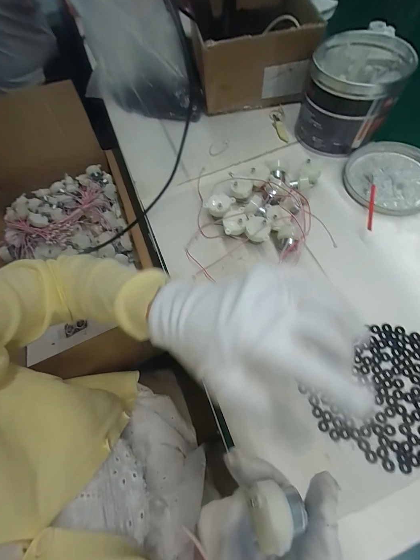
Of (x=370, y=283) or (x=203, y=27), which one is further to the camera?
(x=203, y=27)

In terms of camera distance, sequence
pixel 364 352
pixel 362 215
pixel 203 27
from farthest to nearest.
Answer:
1. pixel 203 27
2. pixel 362 215
3. pixel 364 352

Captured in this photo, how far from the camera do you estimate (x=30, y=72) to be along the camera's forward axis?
75.6cm

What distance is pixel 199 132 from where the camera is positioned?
1.403 ft

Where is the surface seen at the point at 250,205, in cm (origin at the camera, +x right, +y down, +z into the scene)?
(5.4, -9.8, 32.3)

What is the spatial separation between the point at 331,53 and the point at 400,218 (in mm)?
271

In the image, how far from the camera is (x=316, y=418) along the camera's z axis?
0.246m

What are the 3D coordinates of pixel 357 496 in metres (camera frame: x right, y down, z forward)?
(0.134, 0.197, 0.219)

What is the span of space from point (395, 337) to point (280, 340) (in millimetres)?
210

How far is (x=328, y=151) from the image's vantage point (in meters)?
0.389

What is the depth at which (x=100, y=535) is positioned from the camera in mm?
189

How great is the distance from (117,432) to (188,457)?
164 millimetres

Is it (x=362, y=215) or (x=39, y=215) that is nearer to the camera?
(x=362, y=215)

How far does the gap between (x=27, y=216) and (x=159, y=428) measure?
0.489 meters

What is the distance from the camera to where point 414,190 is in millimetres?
351

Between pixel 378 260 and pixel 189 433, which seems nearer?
pixel 378 260

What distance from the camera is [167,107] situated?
0.443 m

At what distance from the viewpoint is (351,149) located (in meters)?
0.373

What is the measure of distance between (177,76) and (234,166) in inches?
7.02

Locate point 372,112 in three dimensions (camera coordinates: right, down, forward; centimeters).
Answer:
(21.8, -22.4, 32.7)

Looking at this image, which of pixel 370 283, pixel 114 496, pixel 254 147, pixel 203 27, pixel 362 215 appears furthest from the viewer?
pixel 203 27

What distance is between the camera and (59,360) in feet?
1.151

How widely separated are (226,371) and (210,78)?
1.501ft
